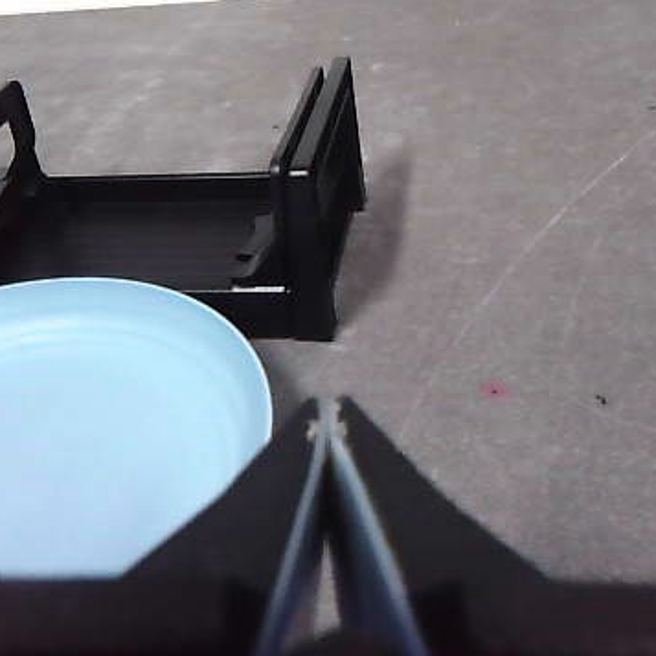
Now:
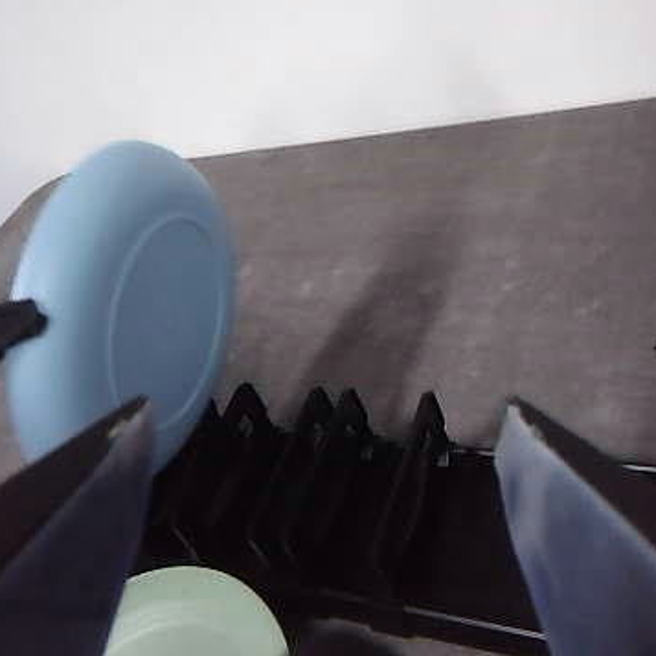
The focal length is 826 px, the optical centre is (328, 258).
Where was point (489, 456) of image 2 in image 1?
[83, 181]
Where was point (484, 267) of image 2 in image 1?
[121, 87]
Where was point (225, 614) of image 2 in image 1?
out of view
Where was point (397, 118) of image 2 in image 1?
out of view
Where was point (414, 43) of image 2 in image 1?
out of view
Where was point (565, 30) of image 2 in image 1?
out of view
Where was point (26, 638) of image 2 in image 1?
on the gripper
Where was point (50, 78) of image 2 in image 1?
out of view
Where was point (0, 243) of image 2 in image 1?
out of view
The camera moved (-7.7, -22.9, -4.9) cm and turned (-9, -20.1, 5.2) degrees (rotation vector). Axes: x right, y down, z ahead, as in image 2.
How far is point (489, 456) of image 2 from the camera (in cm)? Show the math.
In image 1: (83, 181)
Lens distortion: small
With the camera's turn undone = (83, 181) rotated by (9, 20.1, -5.2) degrees = (366, 61)
Disparity in y = 61 - 456 = -395 px
Pixels from centre = 61 - 258 = -197 px
Depth = (focal length * move down - pixels from centre * move ahead) / disparity = (826 * (-22.9) - (-197) * (-4.9)) / (-395) = (-18915.4 - 965.3) / (-395) = -19880.7 / (-395) = 50.3 cm
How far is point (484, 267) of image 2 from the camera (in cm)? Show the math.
In image 1: (121, 87)
Lens distortion: small
With the camera's turn undone = (121, 87) rotated by (9, 20.1, -5.2) degrees = (392, -41)
Disparity in y = -41 - 267 = -308 px
Pixels from centre = -41 - 258 = -299 px
Depth = (focal length * move down - pixels from centre * move ahead) / disparity = (826 * (-22.9) - (-299) * (-4.9)) / (-308) = (-18915.4 - 1465.1) / (-308) = -20380.5 / (-308) = 66.2 cm
